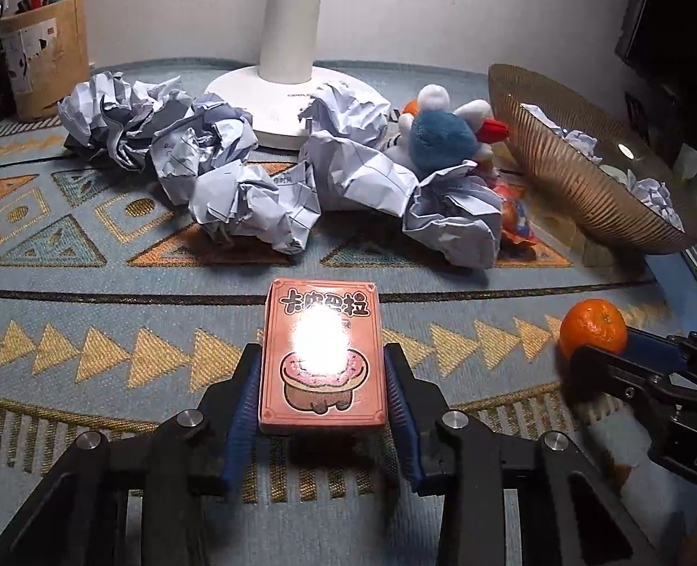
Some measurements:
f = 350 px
Tell me the distance from the viewpoint to the spot at (x=530, y=124).

8.1 inches

Depth of the spot at (x=83, y=352) from the viewer?

4.7 inches

Which object lies further away from the lens, the spot at (x=500, y=203) or the spot at (x=129, y=481)?

The spot at (x=500, y=203)

What's the camera's distance to the spot at (x=582, y=164)?

7.1 inches

how far away is the spot at (x=446, y=172) from the camera in this shot

6.4 inches

What's the z-distance of the spot at (x=272, y=185) from the camera?

6.2 inches

